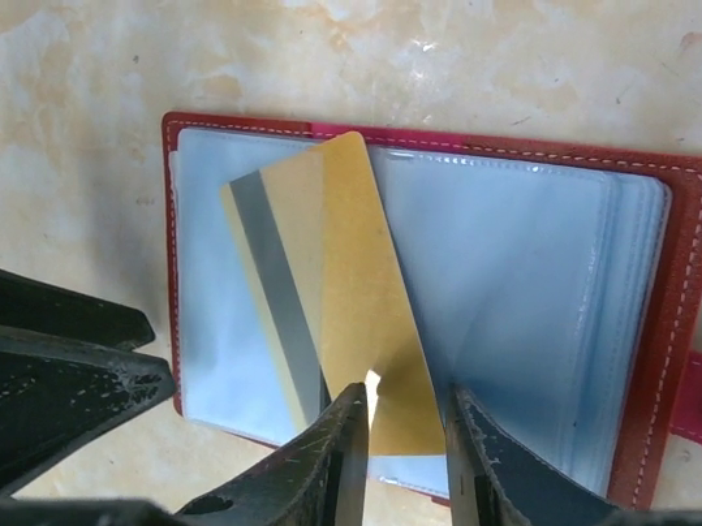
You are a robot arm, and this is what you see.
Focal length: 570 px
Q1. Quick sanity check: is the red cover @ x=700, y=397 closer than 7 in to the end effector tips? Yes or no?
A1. yes

